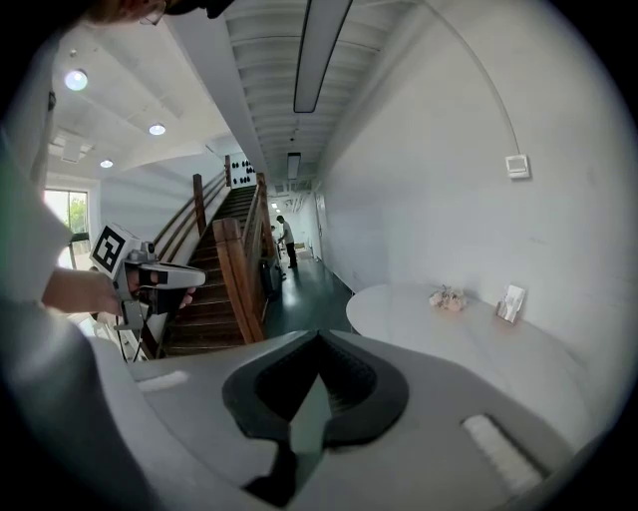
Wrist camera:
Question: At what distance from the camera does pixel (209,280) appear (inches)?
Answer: Pixel (209,280) sits about 74.6 in away.

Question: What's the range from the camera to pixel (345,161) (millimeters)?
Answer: That's 1771 mm.

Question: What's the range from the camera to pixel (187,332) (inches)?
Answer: Its depth is about 54.8 in.

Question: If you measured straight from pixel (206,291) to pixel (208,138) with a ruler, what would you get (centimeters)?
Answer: I'd say 545.0 cm.

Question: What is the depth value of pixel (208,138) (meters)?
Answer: About 3.778 m.

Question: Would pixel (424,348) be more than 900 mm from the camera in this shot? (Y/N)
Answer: N

